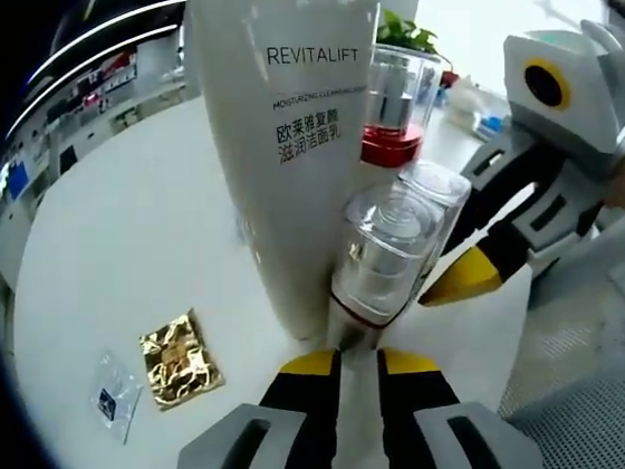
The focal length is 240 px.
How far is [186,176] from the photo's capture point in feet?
1.036

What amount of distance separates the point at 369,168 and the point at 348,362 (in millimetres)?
125

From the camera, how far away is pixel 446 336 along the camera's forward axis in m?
0.149

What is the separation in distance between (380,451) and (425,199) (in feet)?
0.486

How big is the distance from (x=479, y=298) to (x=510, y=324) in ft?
0.140

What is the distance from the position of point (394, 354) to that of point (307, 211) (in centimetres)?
7.5

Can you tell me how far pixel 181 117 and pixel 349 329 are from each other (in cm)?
76.1

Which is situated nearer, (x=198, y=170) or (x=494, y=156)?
(x=494, y=156)

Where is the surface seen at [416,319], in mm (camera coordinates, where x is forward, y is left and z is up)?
(162, -80, -66)

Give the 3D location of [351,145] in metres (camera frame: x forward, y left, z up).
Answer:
(0.068, -0.011, 0.027)

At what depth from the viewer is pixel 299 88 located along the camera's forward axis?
4.5 cm

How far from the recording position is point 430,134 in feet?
1.516

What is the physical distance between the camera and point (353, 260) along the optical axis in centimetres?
7.5

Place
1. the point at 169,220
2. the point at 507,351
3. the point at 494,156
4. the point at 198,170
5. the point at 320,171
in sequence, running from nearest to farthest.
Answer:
the point at 320,171
the point at 494,156
the point at 507,351
the point at 169,220
the point at 198,170

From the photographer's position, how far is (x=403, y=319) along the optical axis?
0.163 metres

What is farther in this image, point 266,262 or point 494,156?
point 494,156

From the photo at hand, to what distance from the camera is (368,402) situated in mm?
121

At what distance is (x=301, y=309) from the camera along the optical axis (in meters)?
0.100

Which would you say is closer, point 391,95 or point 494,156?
point 391,95

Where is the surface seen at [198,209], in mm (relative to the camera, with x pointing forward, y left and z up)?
(260, 138, 31)

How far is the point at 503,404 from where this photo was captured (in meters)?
0.099

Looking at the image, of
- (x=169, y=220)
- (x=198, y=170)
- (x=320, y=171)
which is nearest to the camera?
(x=320, y=171)

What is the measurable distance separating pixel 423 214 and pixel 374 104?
46 mm
